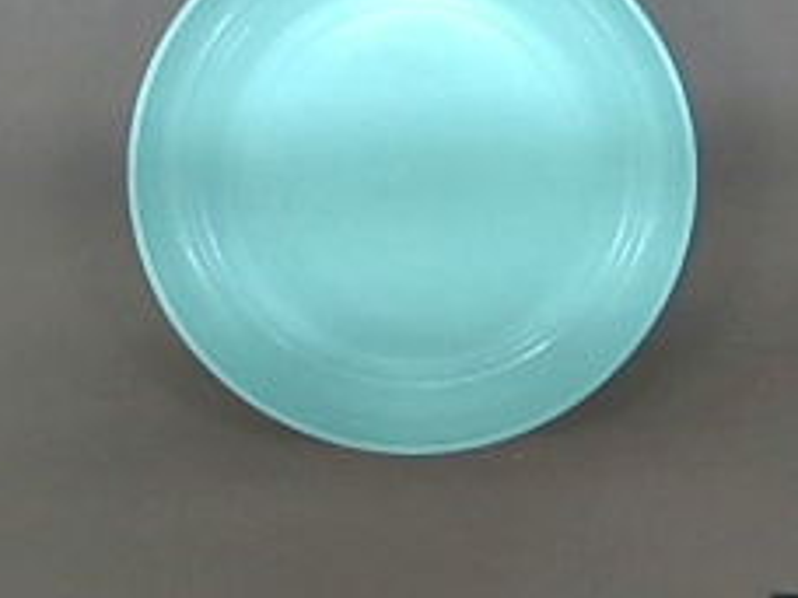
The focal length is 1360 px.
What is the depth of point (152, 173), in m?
0.478
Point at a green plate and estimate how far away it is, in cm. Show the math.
Pixel: (411, 166)
Edge pixels: (131, 174), (694, 174)
Size in pixels = 694 - 131 = 563 px
Actual size: about 19.7 cm
Distance from the camera = focal length * actual size / size in pixels = 1360 * 19.7 / 563 = 47.6 cm
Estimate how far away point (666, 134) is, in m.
0.474
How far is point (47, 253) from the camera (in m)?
0.503
